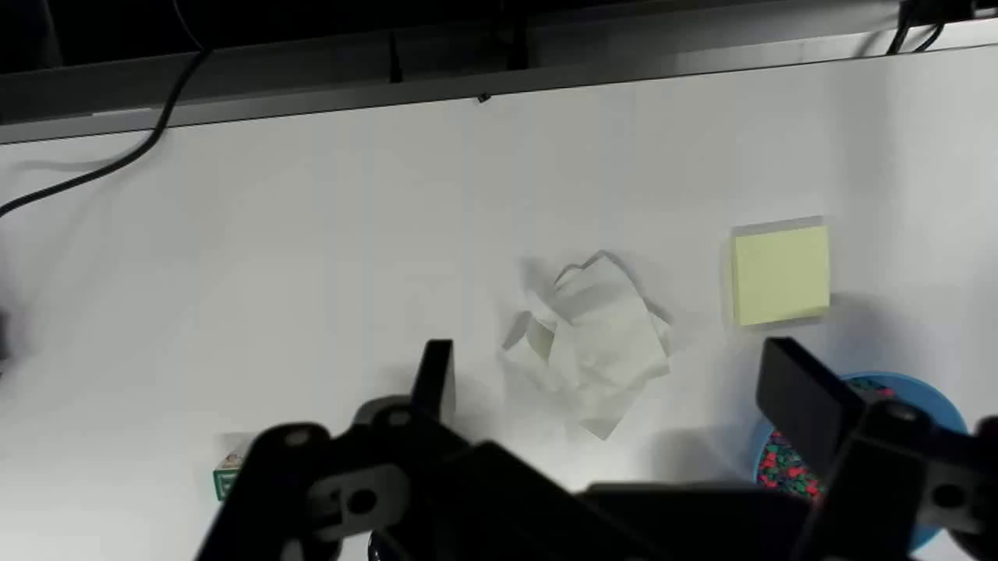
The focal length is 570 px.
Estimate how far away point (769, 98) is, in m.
0.471
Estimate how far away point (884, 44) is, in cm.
49.6
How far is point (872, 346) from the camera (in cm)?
51.5
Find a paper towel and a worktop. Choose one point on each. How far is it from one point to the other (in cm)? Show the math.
Paper towel: pixel (604, 335), depth ~ 50.8 cm
Worktop: pixel (313, 233), depth ~ 49.5 cm
Difference across the image ~ 27.0 cm
Depth difference = 50.8 - 49.5 = 1.3 cm
Total distance = sqrt(difference across the image**2 + depth difference**2) = sqrt(27.0**2 + 1.3**2) = 27.0 cm
